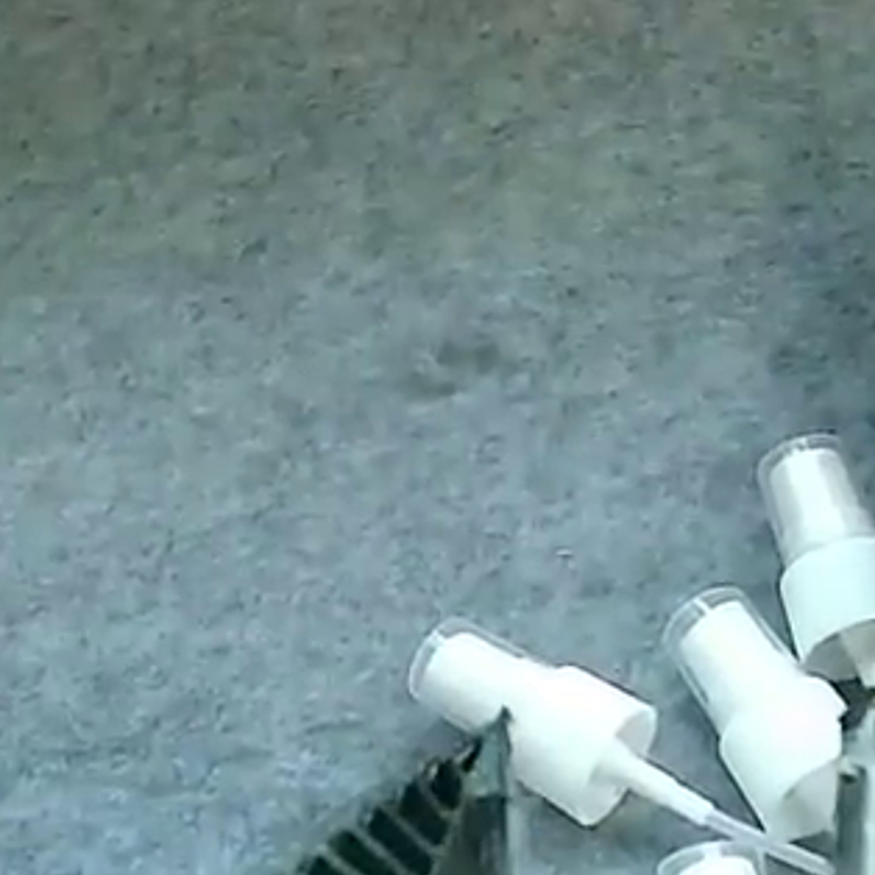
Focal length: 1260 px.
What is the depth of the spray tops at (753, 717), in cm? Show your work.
Actual span ~ 1.9 cm
Opposite edges: (719, 739), (816, 678)
Span in pixels = sqrt((816 - 719)**2 + (739 - 678)**2) = 115 px
Distance = focal length * actual span / span in pixels = 1260 * 1.9 / 115 = 20.8 cm
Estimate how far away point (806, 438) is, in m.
0.254
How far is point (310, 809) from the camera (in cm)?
23.2
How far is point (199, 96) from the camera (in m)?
0.355
